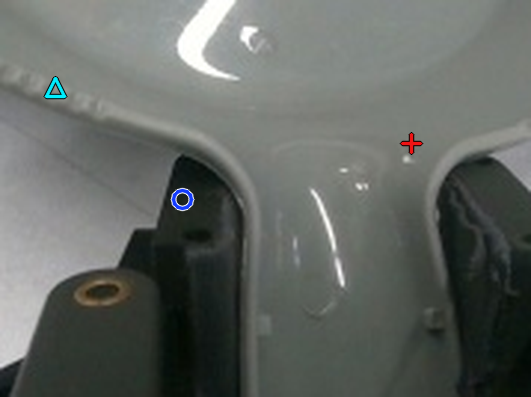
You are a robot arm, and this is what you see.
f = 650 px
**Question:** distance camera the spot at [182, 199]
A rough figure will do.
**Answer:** Approximately 9cm

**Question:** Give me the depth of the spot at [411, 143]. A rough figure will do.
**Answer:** Approximately 10cm

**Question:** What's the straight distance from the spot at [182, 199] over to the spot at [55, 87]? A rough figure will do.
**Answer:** Approximately 2cm

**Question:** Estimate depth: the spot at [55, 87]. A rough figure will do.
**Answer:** Approximately 9cm

